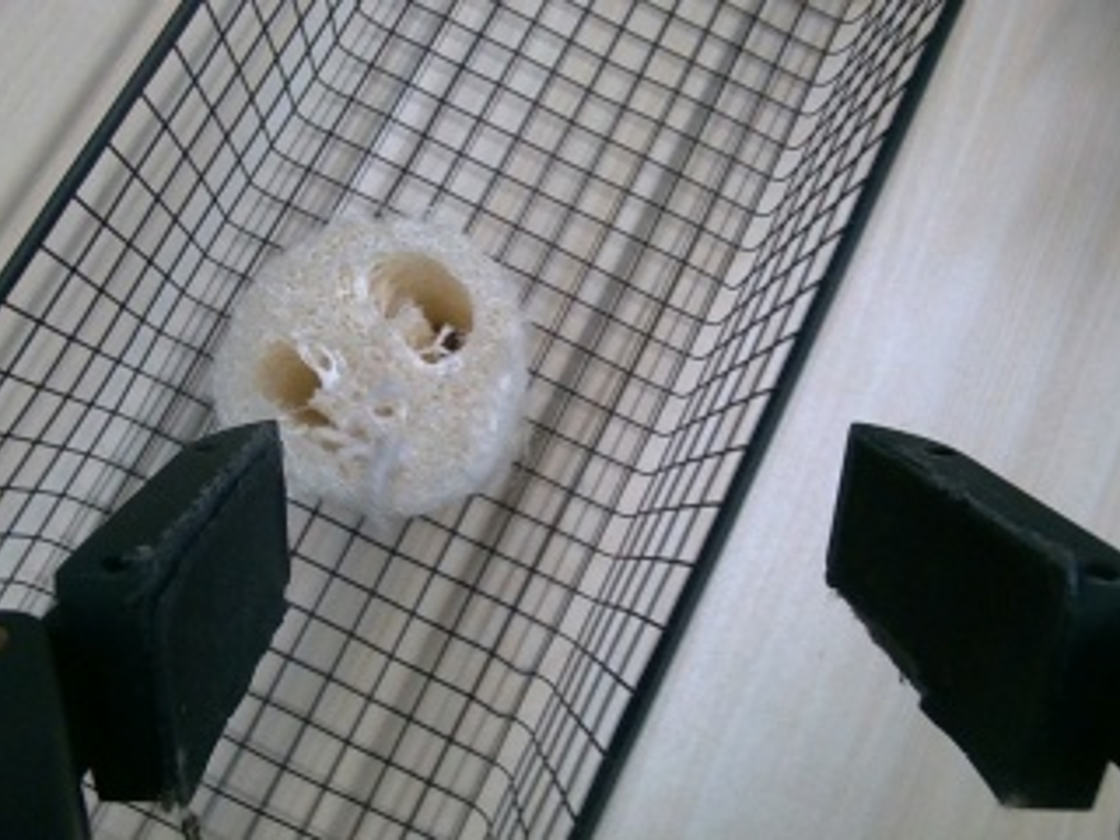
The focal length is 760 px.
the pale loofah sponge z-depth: 6 inches
